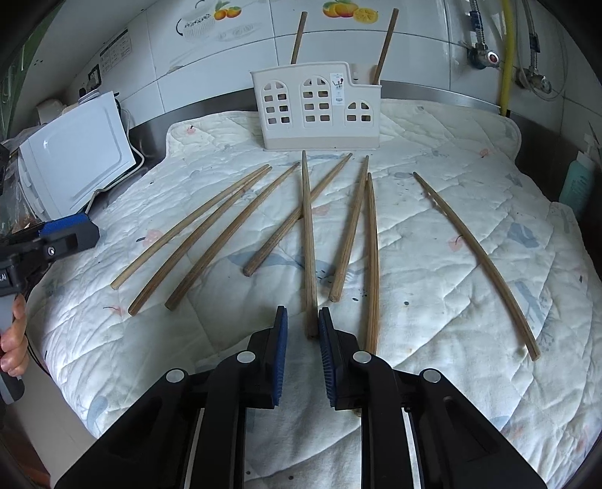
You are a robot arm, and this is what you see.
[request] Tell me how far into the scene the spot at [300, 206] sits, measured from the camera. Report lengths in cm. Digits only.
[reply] 21.7
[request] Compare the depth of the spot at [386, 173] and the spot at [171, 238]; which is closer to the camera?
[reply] spot at [171, 238]
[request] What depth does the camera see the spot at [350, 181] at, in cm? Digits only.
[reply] 24.7
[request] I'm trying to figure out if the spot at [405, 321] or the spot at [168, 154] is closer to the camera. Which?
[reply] spot at [405, 321]
